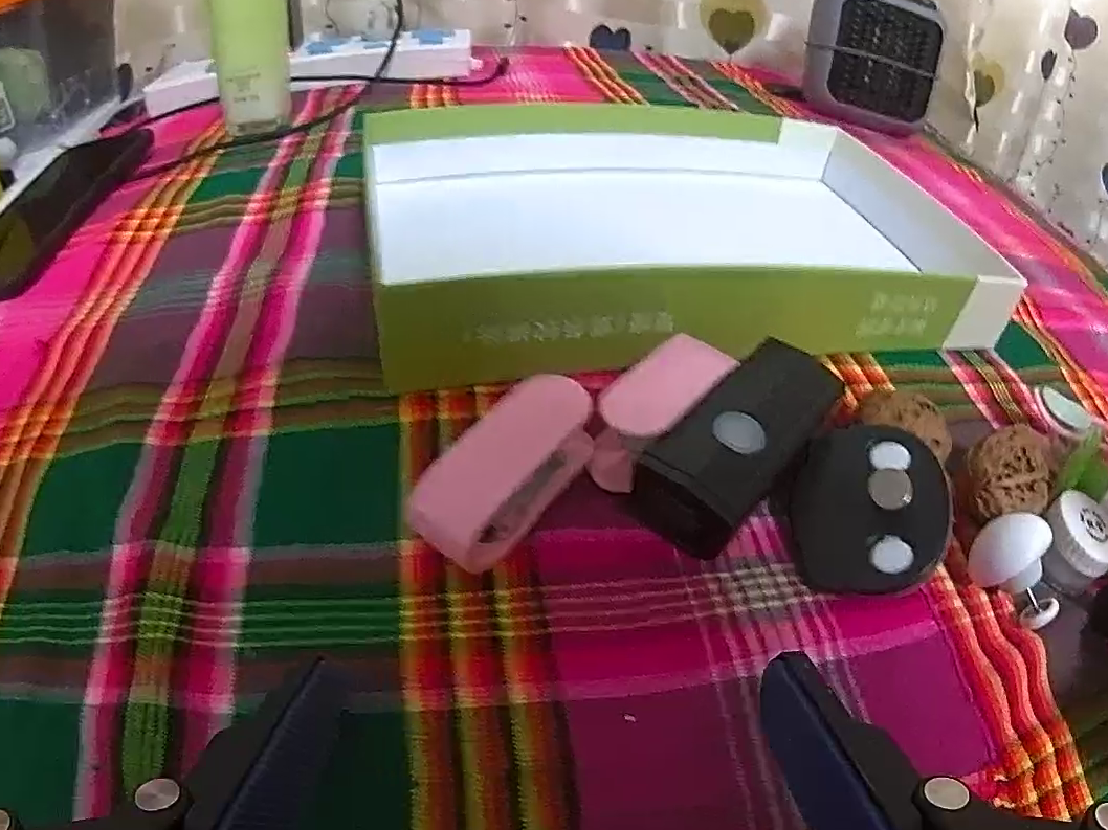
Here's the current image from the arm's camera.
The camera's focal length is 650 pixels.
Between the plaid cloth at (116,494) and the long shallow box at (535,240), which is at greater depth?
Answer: The long shallow box, I'd say.
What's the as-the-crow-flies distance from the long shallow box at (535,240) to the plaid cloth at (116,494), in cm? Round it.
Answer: It comes to 17 cm.
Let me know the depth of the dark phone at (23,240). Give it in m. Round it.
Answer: 0.22 m from the camera.
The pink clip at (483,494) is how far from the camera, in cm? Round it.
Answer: That's 13 cm.
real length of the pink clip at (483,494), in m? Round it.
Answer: About 0.05 m, I think.
